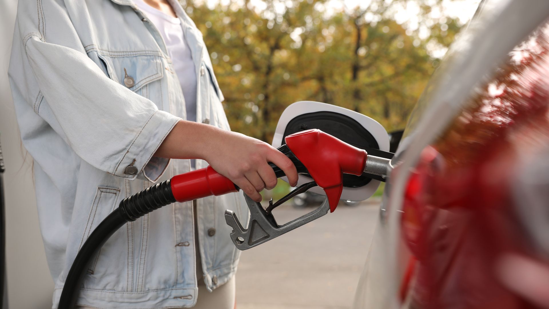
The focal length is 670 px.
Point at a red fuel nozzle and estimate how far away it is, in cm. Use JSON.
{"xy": [307, 155], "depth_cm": 90.4}
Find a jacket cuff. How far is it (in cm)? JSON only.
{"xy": [147, 149], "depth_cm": 95.0}
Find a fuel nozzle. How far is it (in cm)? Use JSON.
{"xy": [322, 174], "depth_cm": 90.0}
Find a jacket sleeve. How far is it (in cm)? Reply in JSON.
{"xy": [99, 111], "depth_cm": 94.6}
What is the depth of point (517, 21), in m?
0.596
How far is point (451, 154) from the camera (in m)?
0.613
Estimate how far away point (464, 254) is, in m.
0.586
